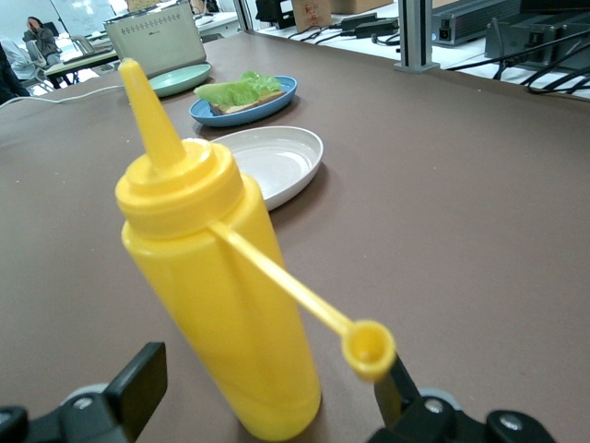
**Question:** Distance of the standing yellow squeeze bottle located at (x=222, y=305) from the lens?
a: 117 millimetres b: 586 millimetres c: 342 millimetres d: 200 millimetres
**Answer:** a

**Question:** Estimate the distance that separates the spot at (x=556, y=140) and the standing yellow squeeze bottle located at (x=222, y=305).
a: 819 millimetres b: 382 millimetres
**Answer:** b

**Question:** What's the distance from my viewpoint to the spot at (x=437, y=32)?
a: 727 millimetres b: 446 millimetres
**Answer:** a

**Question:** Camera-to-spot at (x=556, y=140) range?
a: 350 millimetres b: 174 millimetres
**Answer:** a

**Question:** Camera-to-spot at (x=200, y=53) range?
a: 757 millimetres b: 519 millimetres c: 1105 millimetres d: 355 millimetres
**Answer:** c

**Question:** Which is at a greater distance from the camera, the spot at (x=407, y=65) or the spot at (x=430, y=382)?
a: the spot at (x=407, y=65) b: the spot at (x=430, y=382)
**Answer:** a

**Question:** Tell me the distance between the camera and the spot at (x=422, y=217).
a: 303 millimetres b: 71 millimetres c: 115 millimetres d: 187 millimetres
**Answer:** a

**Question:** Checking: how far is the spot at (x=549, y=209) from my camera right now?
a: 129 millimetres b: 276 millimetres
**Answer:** b

